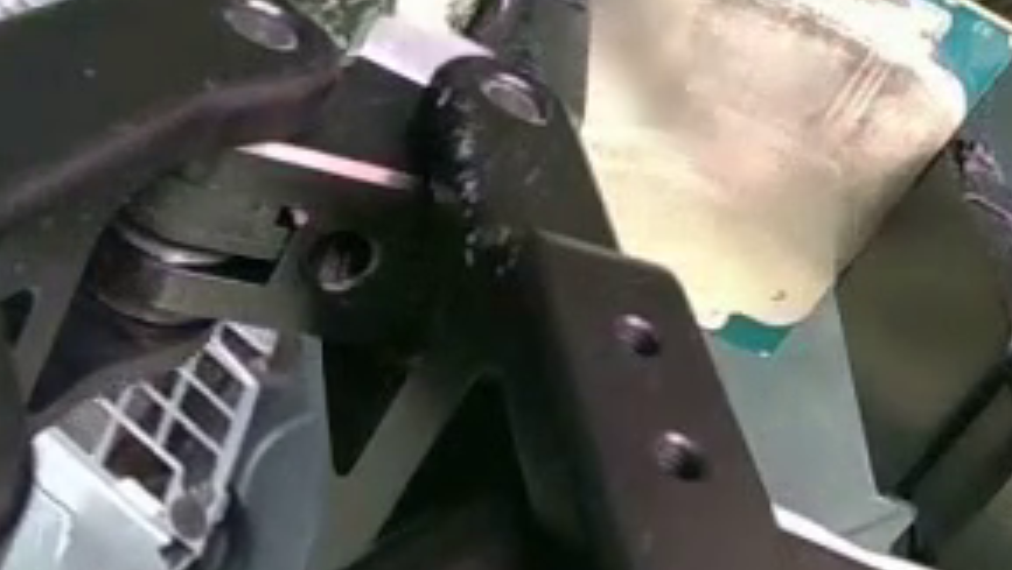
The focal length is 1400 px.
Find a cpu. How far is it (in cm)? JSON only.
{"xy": [747, 117], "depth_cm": 14.7}
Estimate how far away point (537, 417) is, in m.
0.081
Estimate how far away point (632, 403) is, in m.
0.081
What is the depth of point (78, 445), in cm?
31.3
